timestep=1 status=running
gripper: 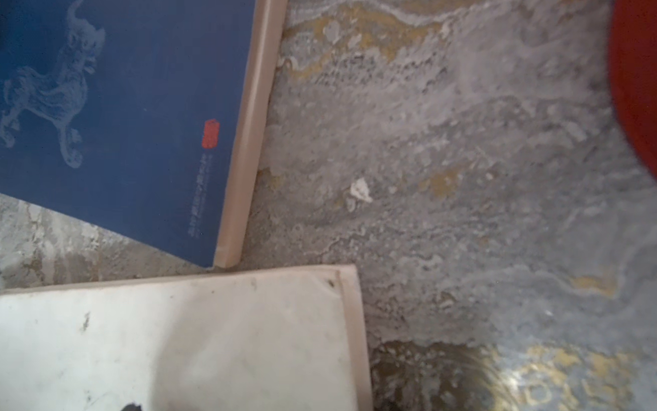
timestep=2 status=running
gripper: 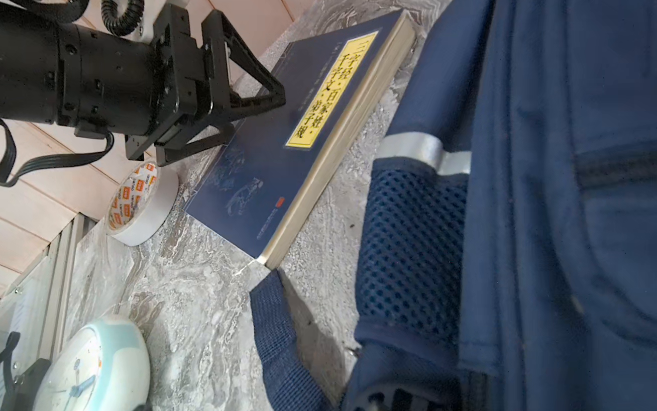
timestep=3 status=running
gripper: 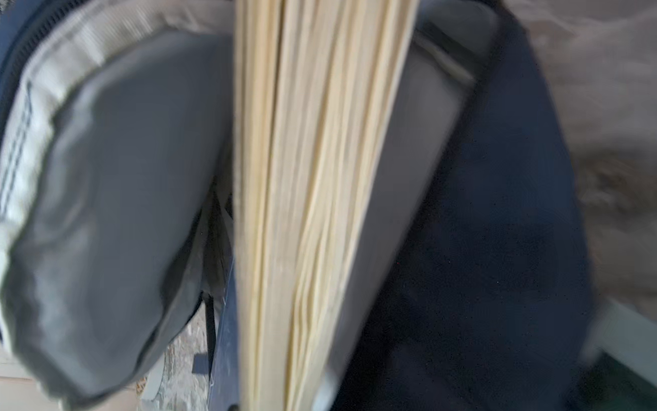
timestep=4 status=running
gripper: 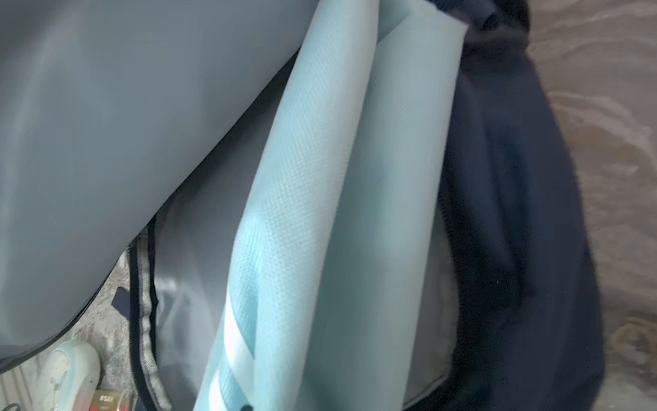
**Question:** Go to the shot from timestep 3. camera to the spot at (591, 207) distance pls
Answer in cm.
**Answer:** 18.0

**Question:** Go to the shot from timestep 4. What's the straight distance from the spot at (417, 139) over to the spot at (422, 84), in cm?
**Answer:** 1.9

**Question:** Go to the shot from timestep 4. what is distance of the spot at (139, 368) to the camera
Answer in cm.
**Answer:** 22.0

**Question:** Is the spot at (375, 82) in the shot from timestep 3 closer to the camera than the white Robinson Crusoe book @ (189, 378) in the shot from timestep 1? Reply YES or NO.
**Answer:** YES

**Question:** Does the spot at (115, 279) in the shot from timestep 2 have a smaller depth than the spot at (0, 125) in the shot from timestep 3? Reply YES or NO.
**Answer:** NO

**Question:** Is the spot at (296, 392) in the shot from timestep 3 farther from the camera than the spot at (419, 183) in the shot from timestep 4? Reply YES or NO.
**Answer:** NO

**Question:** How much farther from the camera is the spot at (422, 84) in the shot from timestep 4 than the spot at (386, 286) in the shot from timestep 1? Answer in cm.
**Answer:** 2.5

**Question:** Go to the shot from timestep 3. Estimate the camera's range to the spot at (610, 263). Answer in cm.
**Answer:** 16.8

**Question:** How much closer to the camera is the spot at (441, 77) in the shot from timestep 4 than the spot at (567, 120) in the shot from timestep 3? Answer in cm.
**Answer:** 7.2

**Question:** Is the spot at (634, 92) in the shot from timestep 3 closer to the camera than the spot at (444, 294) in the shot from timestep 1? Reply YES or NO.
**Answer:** NO

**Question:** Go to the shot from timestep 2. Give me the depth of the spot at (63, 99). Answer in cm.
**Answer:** 16.5

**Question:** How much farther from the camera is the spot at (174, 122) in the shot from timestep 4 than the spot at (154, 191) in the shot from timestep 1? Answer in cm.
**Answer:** 2.4

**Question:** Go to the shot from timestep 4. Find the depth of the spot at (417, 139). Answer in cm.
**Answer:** 11.8

